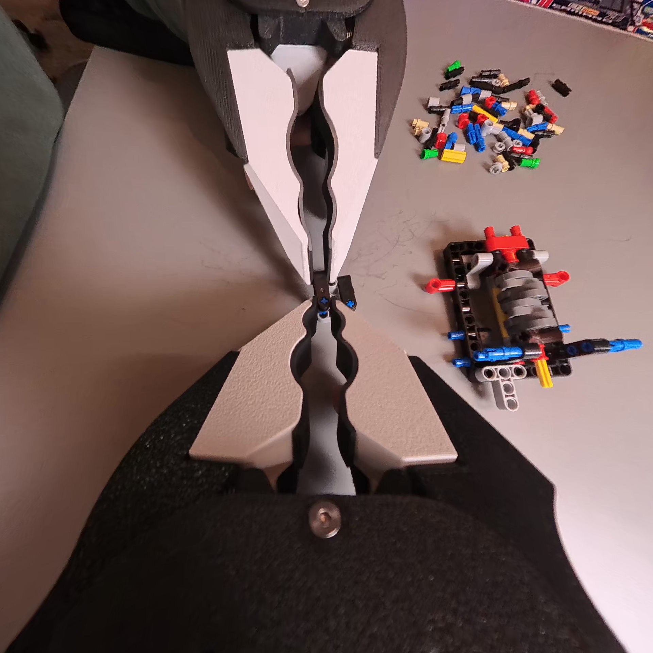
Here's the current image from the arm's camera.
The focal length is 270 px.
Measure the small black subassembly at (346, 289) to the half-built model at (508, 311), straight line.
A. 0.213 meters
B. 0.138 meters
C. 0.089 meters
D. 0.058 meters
C. 0.089 meters
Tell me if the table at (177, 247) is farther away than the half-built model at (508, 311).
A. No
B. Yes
B. Yes
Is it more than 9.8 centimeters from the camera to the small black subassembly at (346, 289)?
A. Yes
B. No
A. Yes
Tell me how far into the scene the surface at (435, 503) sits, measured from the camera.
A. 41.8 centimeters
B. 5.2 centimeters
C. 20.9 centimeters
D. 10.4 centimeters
B. 5.2 centimeters
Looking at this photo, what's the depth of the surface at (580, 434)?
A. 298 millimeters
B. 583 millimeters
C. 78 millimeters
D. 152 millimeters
D. 152 millimeters
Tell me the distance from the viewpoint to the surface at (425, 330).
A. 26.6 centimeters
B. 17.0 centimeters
B. 17.0 centimeters
